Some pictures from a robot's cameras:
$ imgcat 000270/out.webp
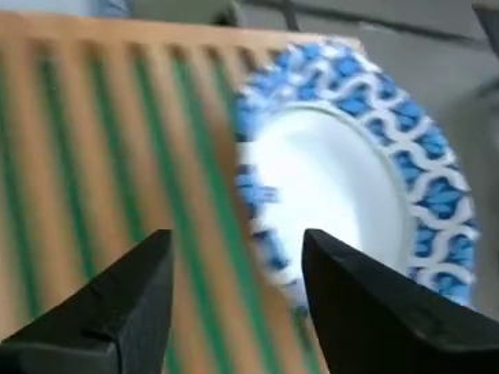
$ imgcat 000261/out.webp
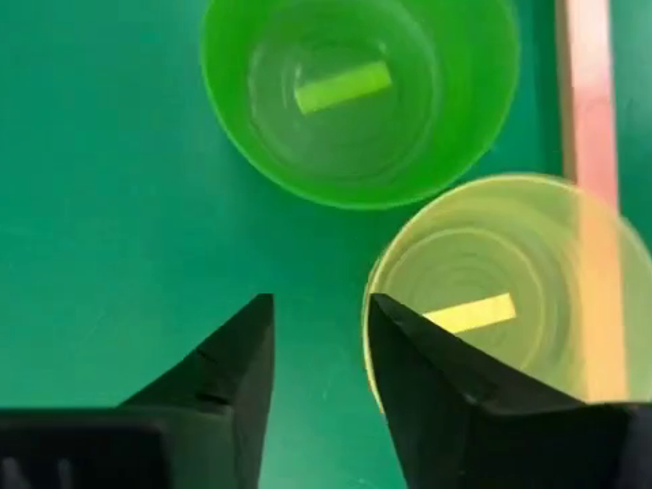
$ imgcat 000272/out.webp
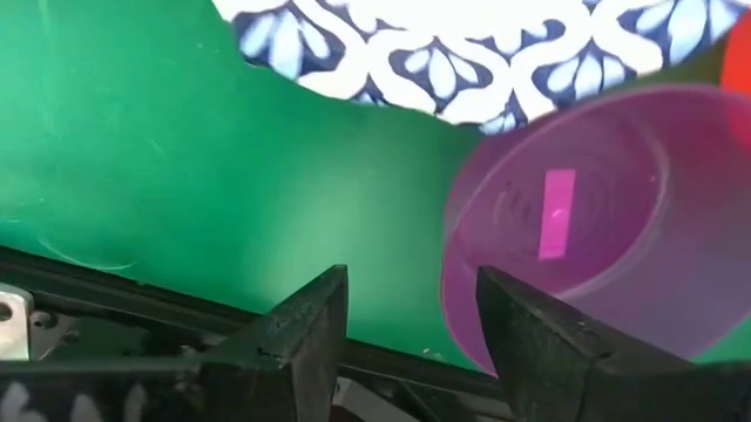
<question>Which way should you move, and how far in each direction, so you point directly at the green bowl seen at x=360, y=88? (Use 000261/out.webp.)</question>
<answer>Right: 2.3 centimetres, up: 5.1 centimetres</answer>
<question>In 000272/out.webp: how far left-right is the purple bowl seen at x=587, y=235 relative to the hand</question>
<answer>Right: 8.0 centimetres</answer>
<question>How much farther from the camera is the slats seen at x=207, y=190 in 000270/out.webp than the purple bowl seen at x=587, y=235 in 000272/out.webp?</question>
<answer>9.6 centimetres</answer>
